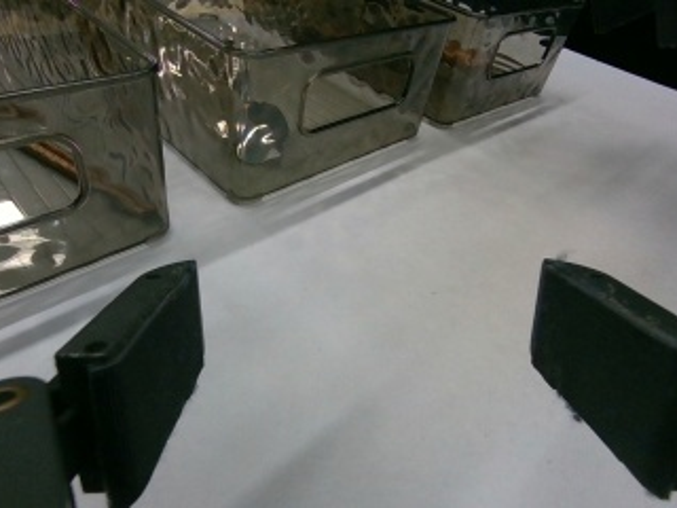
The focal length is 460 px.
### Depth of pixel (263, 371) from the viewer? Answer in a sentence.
I'd say 16.5 centimetres.

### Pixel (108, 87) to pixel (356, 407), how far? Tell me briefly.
Estimated: 13.6 centimetres.

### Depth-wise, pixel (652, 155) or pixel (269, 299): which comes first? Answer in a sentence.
Pixel (269, 299) is nearer the lens.

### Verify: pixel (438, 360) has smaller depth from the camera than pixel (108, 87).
No.

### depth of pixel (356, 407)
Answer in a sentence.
That's 16.0 centimetres.

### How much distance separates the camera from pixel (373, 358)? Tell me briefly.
17.7 centimetres, roughly.

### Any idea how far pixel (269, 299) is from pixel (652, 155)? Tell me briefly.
Looks like 33.3 centimetres.

